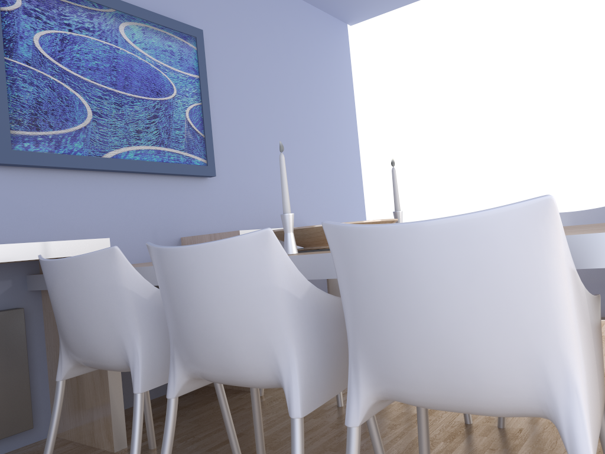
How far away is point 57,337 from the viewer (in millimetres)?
2268

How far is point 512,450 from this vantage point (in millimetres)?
1737

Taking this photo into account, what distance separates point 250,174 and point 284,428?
1.85m

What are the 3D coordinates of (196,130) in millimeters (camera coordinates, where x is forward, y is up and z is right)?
(3087, 569, -625)

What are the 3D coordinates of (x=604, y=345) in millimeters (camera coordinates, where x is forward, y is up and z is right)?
(2986, -675, 1722)

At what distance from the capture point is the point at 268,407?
7.98 ft

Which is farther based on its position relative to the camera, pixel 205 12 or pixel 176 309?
pixel 205 12

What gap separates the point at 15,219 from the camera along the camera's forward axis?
2.28 m

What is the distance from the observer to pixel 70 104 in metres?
2.45

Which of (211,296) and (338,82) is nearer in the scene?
(211,296)

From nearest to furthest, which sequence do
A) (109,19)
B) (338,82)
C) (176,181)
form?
(109,19), (176,181), (338,82)

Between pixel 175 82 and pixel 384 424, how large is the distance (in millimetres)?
2123

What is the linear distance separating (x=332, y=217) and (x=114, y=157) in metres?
2.08

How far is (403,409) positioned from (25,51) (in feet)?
7.43

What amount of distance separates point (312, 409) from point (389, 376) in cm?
27

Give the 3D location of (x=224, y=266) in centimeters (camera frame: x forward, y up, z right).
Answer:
(119, -9, -18)

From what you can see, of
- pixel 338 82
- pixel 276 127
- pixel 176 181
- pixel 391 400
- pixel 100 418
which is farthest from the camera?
pixel 338 82

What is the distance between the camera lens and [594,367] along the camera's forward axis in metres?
0.93

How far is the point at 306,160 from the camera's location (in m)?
4.09

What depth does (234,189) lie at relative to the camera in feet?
11.2

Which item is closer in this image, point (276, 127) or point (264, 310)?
point (264, 310)

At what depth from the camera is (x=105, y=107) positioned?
103 inches

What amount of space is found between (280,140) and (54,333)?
2.12m
